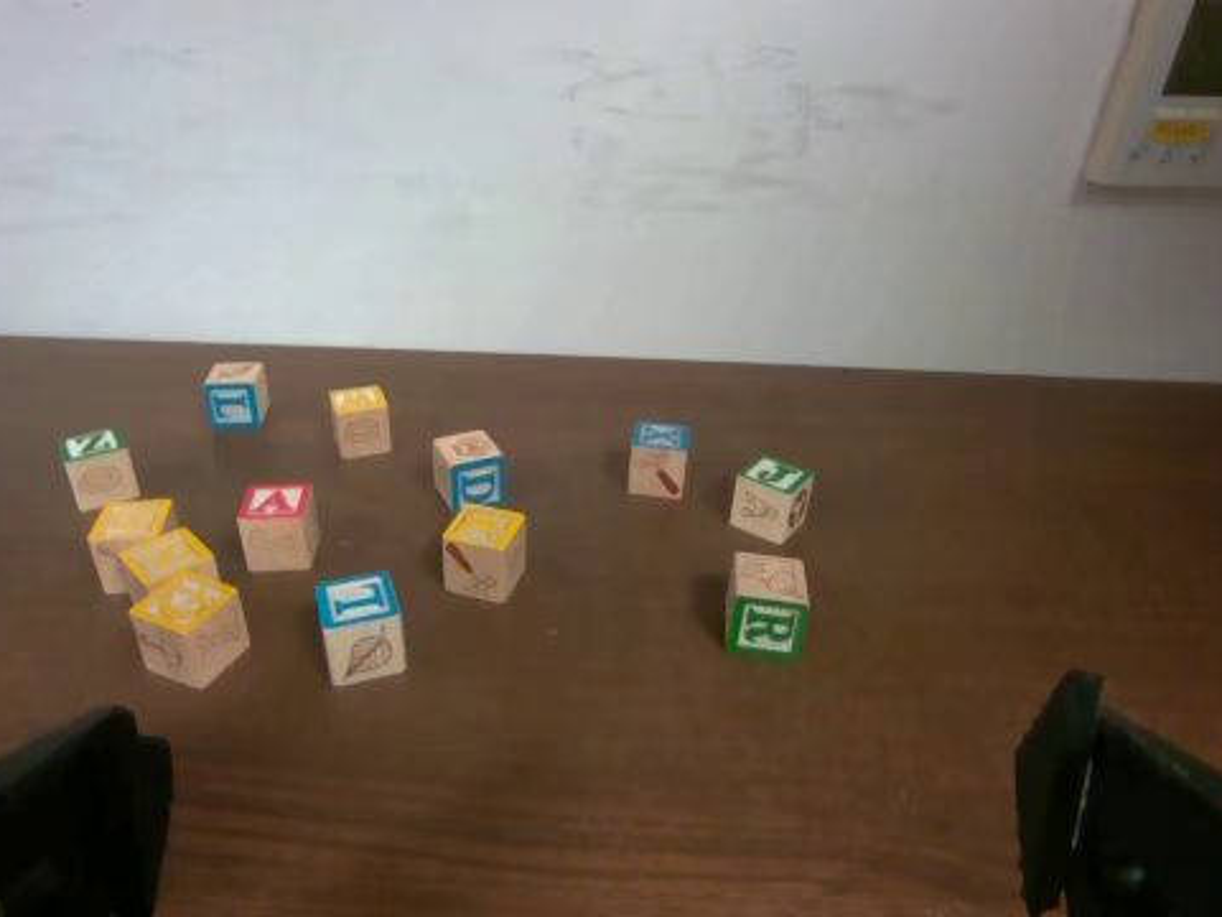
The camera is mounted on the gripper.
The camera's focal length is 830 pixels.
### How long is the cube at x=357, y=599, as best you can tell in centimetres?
4.2 cm

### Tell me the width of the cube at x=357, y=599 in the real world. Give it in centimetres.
2.9 cm

